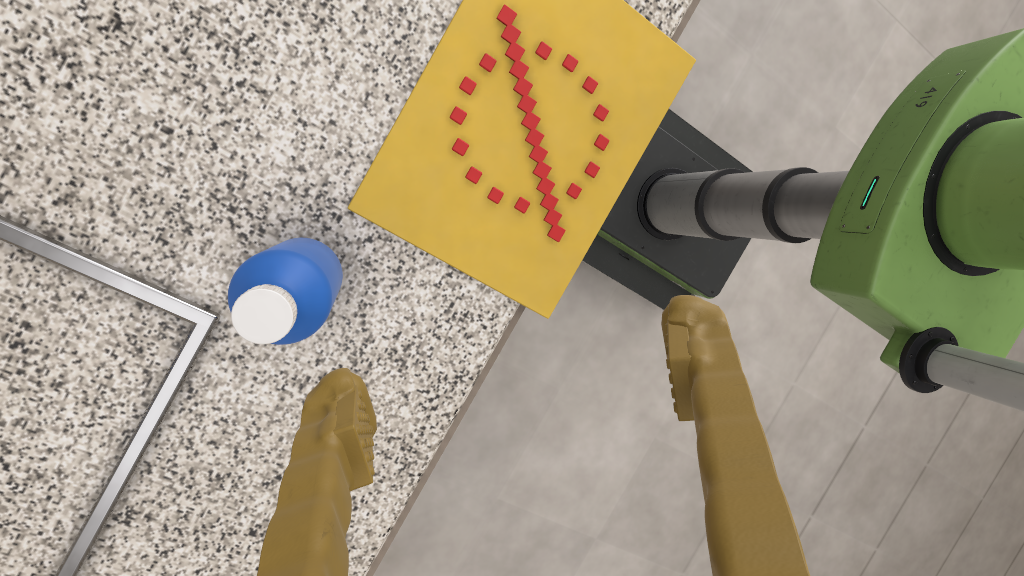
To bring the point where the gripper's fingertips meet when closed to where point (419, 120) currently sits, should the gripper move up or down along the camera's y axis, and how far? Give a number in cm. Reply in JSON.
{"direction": "up", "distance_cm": 21.6}

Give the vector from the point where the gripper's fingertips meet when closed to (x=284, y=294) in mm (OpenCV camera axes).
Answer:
(-171, -21, 214)

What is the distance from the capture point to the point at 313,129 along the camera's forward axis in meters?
0.564

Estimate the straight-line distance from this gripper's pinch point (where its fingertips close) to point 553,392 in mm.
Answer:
1576

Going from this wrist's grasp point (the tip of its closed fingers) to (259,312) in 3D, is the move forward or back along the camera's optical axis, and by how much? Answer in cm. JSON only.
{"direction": "forward", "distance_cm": 20.4}

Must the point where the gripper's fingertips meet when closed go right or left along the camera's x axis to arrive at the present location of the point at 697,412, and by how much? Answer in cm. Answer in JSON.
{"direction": "right", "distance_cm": 3.8}

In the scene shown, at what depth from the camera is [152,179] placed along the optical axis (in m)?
0.534

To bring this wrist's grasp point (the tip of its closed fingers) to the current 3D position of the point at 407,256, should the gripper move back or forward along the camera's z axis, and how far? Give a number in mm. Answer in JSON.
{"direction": "forward", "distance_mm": 440}

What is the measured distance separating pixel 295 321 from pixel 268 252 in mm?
66

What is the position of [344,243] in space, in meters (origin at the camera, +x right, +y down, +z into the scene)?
(-0.192, -0.051, 0.591)

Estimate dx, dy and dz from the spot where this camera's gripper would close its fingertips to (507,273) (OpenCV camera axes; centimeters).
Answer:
(-0.7, -4.4, 46.9)

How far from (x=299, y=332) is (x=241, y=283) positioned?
0.197 feet

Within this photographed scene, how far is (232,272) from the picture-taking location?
0.568 meters

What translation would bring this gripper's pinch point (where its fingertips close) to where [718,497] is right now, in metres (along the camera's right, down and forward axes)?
(0.031, 0.007, -0.090)

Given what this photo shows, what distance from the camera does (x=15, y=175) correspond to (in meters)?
0.506

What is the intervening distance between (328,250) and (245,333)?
200mm

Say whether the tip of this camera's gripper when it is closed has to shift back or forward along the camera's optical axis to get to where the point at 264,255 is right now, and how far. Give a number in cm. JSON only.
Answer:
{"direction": "forward", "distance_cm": 26.0}

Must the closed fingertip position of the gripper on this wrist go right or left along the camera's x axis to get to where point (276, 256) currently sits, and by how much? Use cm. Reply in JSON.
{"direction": "left", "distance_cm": 19.8}

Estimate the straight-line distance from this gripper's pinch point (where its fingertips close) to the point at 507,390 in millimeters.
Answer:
1527

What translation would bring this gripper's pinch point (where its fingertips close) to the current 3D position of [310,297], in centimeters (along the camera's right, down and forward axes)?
(-16.9, -1.8, 25.8)
